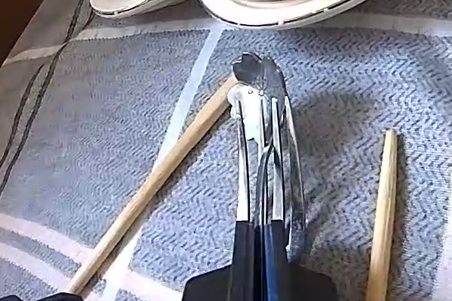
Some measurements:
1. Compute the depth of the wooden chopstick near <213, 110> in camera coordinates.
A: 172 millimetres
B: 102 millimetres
A
